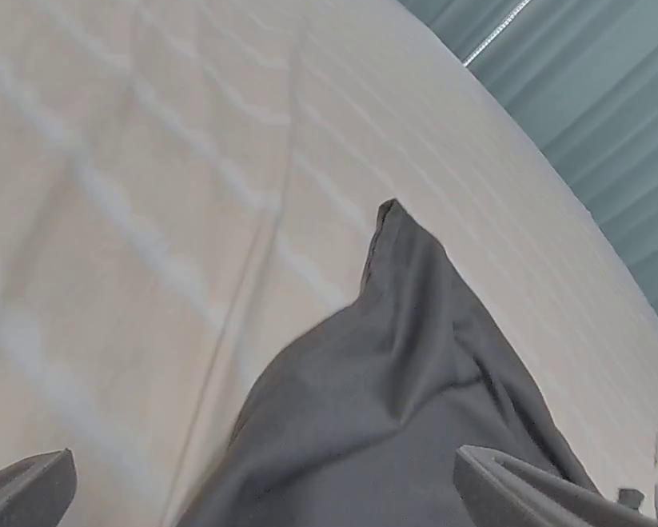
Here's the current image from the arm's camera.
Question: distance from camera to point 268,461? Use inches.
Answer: 6.0

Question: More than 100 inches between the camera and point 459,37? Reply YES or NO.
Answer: NO.

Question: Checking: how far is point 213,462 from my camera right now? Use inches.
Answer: 5.9

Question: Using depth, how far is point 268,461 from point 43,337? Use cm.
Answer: 9.9

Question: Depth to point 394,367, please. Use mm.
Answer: 229

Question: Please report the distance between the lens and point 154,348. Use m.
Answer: 0.158

